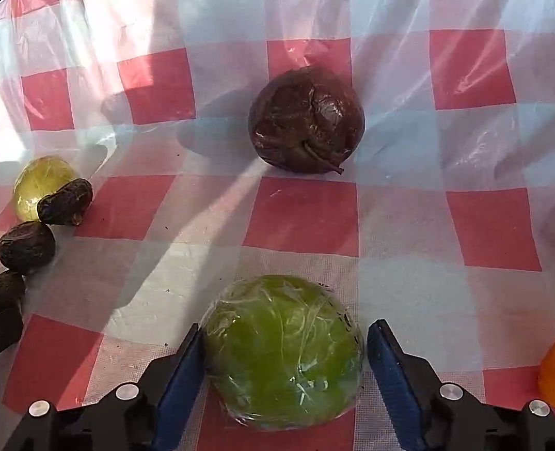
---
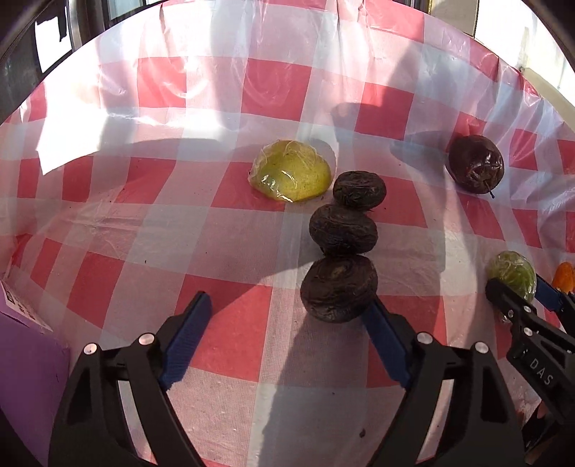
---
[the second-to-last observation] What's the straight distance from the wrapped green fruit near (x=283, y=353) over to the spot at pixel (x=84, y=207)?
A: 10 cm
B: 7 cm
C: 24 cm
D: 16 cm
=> D
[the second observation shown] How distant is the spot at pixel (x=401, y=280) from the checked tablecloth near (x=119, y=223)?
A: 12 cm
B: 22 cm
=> B
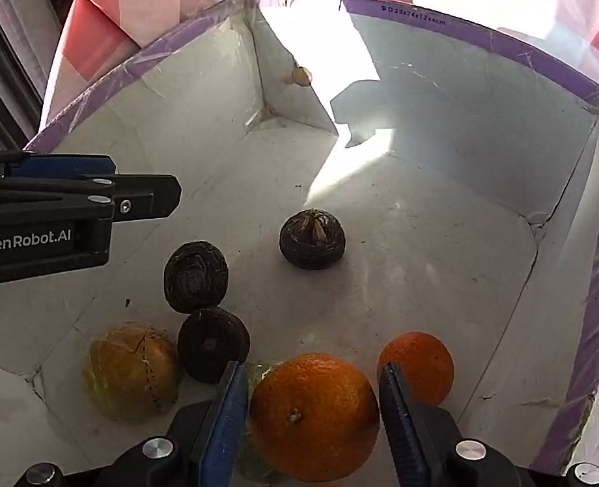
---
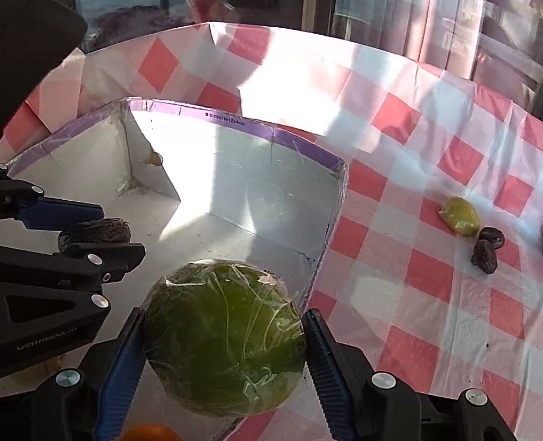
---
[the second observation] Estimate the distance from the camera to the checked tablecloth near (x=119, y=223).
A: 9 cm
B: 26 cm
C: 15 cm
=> C
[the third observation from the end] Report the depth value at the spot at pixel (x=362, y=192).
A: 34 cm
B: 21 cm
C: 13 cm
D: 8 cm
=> C
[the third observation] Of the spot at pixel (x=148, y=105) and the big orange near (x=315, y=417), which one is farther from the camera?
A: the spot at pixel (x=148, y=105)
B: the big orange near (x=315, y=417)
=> A
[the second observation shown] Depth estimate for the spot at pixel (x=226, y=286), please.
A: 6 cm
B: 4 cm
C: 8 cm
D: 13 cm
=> D
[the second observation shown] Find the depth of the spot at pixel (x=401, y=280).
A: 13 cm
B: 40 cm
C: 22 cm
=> A
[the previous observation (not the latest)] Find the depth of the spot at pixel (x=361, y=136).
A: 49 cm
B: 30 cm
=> B
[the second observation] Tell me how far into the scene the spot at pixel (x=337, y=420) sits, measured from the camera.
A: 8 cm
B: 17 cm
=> A
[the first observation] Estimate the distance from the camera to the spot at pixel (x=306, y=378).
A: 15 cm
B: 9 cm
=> B
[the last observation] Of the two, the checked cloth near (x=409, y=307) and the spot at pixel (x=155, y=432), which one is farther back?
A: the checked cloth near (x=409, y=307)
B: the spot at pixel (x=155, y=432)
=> A
